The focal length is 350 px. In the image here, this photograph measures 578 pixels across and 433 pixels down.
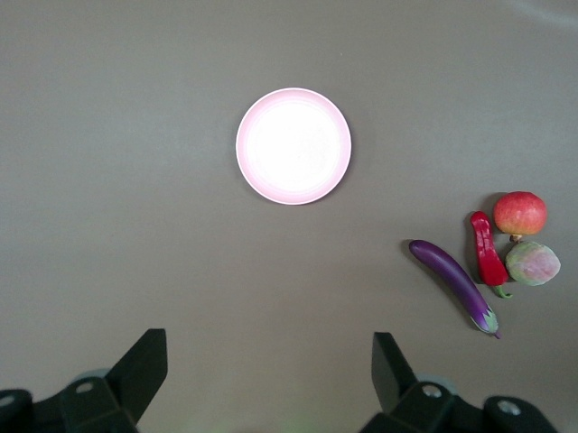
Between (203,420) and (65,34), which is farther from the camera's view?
(203,420)

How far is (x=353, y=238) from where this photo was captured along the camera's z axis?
25.40 inches

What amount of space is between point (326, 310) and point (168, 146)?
1.387 ft

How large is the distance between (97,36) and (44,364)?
640 millimetres

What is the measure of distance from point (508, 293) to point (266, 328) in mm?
459

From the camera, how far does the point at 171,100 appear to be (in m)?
0.626

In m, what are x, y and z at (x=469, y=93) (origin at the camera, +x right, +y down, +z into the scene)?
(0.311, -0.223, 0.609)

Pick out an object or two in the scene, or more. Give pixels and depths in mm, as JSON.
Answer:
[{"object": "pink plate", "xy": [293, 146], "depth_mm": 620}]

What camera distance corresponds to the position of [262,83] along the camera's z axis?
2.024 ft

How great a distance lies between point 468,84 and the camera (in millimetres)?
608

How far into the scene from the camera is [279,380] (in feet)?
2.241

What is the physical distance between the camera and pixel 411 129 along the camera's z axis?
0.619 metres

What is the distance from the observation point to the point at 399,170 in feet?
2.062

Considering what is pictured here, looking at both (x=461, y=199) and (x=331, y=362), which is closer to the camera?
(x=461, y=199)

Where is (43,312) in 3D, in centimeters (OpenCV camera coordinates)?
(-48.8, 18.2, 68.2)

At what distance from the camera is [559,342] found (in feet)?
2.154

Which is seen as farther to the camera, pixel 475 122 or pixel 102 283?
pixel 102 283

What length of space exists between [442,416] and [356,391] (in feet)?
2.152
